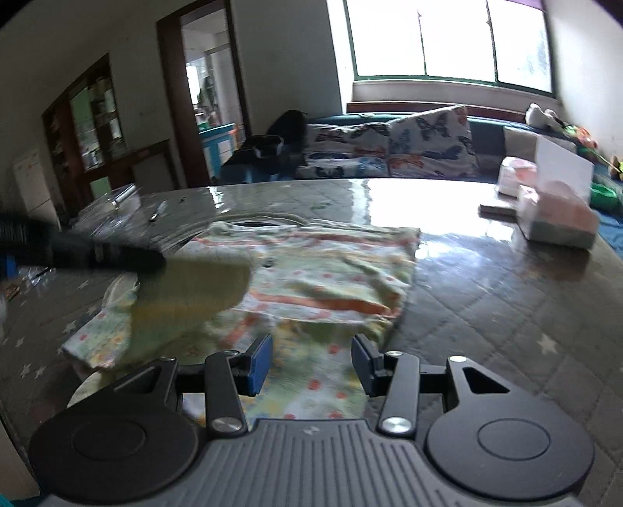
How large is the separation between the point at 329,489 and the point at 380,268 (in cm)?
27.1

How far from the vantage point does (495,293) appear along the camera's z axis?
0.245 m

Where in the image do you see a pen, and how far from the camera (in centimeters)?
[158,213], 59.3 centimeters

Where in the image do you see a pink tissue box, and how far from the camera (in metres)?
[557, 220], 0.274 metres

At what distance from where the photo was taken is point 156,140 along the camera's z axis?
2439 mm

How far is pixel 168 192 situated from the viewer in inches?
29.42

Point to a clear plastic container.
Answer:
[113, 199]

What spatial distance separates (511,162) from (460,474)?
599mm

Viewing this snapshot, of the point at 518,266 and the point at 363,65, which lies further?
the point at 363,65

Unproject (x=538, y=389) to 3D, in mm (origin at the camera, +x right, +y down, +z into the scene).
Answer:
(166, 87, 150)

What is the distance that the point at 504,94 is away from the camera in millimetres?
1804

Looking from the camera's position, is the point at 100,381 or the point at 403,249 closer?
the point at 100,381

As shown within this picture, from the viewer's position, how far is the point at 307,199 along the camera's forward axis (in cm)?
52.7

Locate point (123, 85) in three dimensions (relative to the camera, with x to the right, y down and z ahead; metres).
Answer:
(-2.032, -1.989, 2.143)

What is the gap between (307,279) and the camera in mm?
301

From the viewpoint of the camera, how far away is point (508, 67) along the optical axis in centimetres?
171.1

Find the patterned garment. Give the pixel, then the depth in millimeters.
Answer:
(323, 269), 313 millimeters

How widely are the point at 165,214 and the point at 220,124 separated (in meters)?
3.987

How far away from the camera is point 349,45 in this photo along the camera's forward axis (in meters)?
2.093

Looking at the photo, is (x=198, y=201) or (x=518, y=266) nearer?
(x=518, y=266)

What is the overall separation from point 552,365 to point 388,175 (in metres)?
1.658
